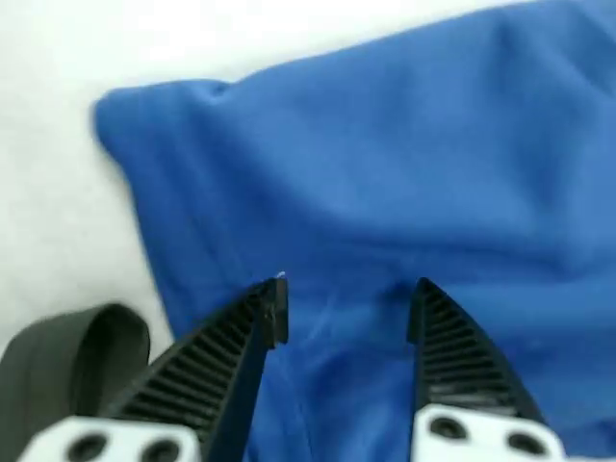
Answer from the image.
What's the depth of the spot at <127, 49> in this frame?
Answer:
12.6 centimeters
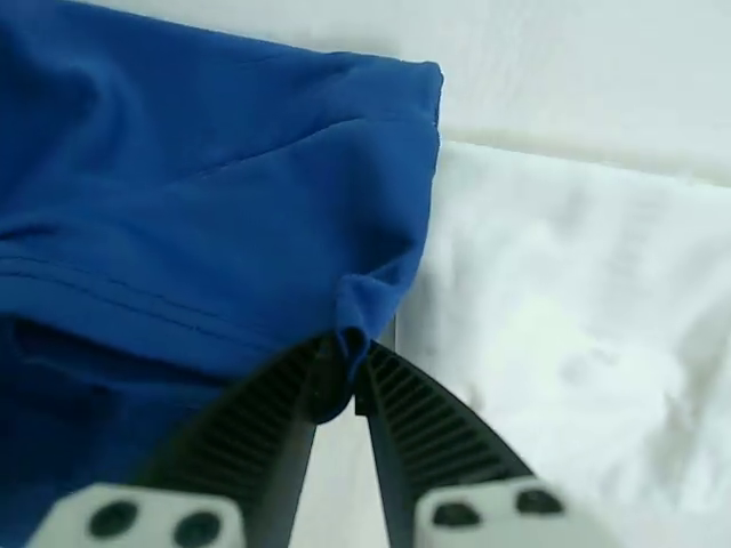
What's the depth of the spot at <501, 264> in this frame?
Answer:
20.0 centimeters
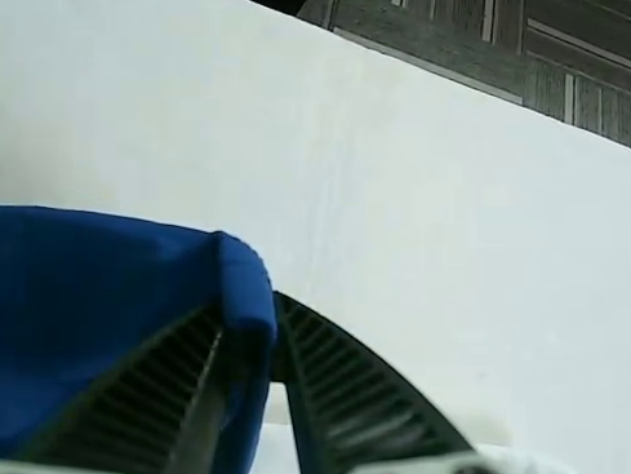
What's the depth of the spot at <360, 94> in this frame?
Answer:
33.4 centimeters
